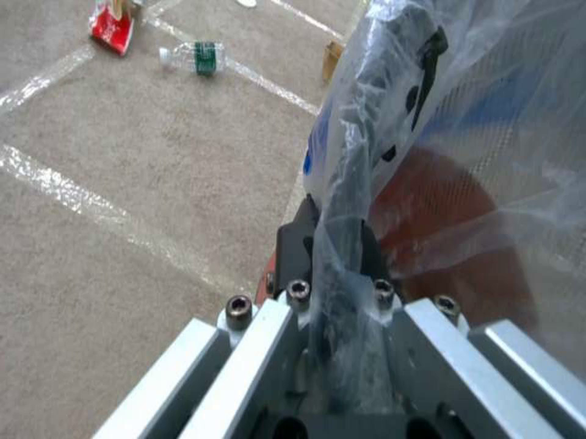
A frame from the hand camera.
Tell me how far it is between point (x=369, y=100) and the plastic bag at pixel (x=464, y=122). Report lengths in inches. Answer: 3.5 in
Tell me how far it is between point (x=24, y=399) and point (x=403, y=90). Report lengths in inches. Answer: 20.5 in
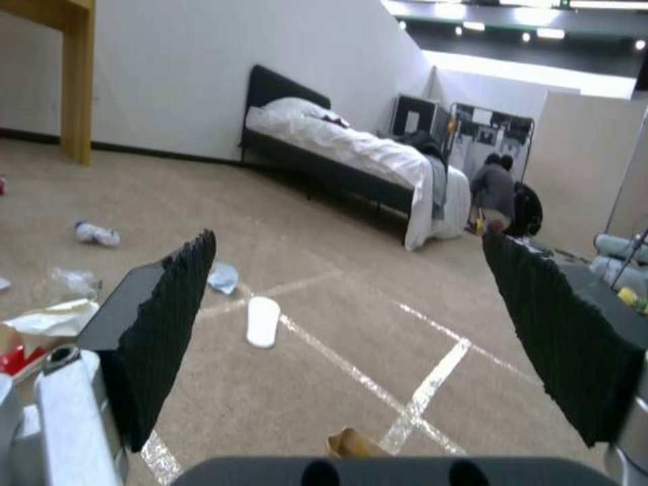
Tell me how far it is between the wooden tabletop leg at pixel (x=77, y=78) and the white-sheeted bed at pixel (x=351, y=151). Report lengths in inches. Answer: 76.2 in
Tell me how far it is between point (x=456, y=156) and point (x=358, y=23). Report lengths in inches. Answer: 90.4 in
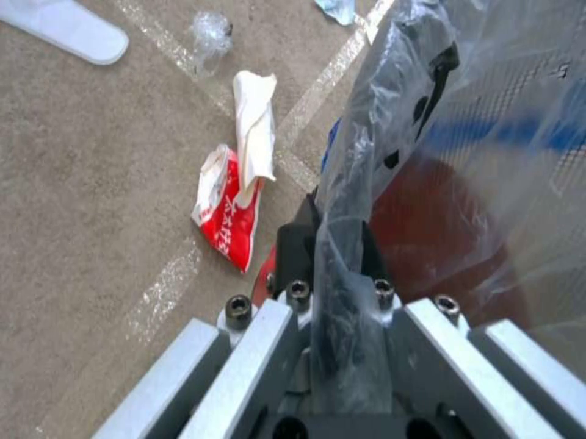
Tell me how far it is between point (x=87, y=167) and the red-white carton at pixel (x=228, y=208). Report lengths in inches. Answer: 8.4 in
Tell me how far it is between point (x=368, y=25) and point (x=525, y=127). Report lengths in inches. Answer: 34.0 in
